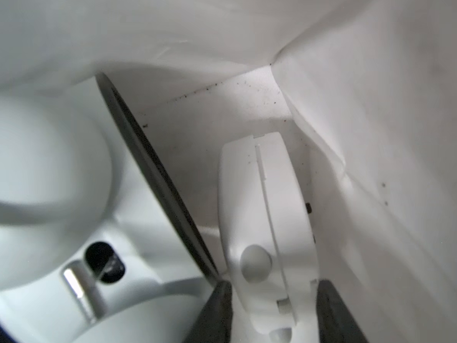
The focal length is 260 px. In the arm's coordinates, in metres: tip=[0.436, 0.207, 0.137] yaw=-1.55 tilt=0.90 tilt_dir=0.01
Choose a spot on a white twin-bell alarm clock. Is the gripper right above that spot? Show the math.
White twin-bell alarm clock: at (5, 182)
Going straight down, the gripper lands at: (267, 292)
Offset right in the picture ≈ -0.069 m
Offset up in the picture ≈ 0.026 m
Picture right, in the arm's axes = (cos(yaw), sin(yaw)) = (cos(-1.55), sin(-1.55)) = (0.021, -1.000)
Picture up, in the arm's axes = (-sin(yaw), cos(yaw)) = (1.000, 0.021)
Move = offset right × picture right + offset up × picture up = -0.069 × (0.021, -1.000) + 0.026 × (1.000, 0.021) = (0.025, 0.070) m
Goal = tip + move = (0.436, 0.207) + (0.025, 0.070) = (0.461, 0.277) m
Distance to move = √(0.025² + 0.070²) = 0.074 m
Lined up (within 0.02 m)? 0.074 ≥ 0.02, so no
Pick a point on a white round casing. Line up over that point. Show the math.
White round casing: at (261, 219)
Going straight down, the gripper lands at: (267, 292)
Offset right in the picture ≈ -0.003 m
Offset up in the picture ≈ 0.028 m
Picture right, in the arm's axes = (cos(yaw), sin(yaw)) = (cos(-1.55), sin(-1.55)) = (0.021, -1.000)
Picture up, in the arm's axes = (-sin(yaw), cos(yaw)) = (1.000, 0.021)
Move = offset right × picture right + offset up × picture up = -0.003 × (0.021, -1.000) + 0.028 × (1.000, 0.021) = (0.028, 0.004) m
Goal = tip + move = (0.436, 0.207) + (0.028, 0.004) = (0.464, 0.211) m
Distance to move = √(0.028² + 0.004²) = 0.028 m
Lined up already (within 0.02 m)? 0.028 ≥ 0.02, so no
